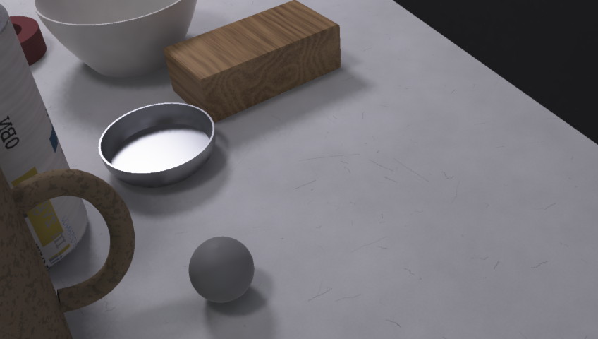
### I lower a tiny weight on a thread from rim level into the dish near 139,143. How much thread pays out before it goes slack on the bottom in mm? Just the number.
13

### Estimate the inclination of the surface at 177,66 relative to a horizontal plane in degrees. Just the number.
89

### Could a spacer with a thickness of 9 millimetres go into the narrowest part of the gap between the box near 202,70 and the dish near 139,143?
No

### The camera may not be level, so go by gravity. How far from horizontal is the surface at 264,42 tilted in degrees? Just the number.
0

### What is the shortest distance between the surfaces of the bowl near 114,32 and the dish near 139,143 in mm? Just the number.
51

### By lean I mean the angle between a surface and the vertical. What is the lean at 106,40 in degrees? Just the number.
18

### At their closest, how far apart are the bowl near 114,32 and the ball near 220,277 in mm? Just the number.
176

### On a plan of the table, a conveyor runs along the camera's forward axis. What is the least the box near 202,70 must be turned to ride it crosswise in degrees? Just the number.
35

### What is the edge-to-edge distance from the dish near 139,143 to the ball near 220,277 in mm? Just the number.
63

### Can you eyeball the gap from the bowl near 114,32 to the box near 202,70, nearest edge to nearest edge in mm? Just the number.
13

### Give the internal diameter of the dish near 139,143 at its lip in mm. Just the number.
64

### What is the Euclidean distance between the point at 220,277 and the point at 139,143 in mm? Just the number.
139

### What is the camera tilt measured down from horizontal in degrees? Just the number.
40

